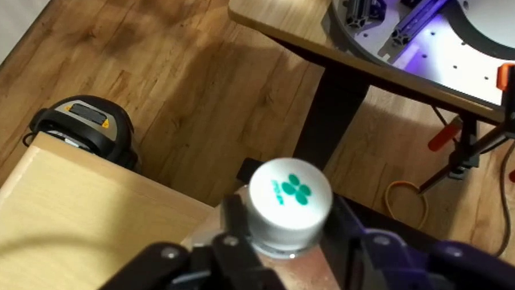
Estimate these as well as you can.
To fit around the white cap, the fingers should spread 3.0 cm.
